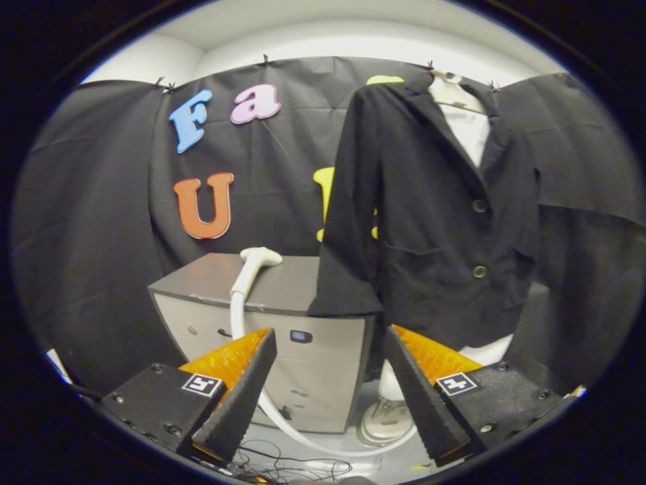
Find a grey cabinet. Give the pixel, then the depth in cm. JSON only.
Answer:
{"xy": [310, 373], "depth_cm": 40.9}

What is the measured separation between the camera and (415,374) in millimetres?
78

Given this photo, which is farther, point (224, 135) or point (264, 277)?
point (224, 135)

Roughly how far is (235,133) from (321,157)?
0.36m

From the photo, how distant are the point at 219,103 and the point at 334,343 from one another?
1022 millimetres

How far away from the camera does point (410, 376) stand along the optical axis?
0.271 ft

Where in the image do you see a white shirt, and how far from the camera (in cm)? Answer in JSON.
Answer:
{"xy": [472, 135], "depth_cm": 29.2}

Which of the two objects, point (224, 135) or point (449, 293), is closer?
point (449, 293)

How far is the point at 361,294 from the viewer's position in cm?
34.6

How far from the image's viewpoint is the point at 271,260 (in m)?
0.54

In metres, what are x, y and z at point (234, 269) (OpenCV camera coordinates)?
(-0.227, 0.079, 0.519)

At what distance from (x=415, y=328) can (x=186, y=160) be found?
3.219 feet

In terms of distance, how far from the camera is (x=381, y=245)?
37.2cm

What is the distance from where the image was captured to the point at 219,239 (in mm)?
781

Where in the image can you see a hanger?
(459,94)

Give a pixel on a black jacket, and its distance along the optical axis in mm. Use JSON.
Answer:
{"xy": [435, 222], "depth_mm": 313}

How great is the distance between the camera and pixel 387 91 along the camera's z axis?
307 mm

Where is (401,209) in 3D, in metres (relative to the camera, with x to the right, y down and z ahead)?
(0.124, -0.061, 0.326)

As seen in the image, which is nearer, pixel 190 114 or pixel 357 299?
pixel 357 299

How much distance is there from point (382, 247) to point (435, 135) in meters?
0.25

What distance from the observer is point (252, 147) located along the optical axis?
27.31 inches
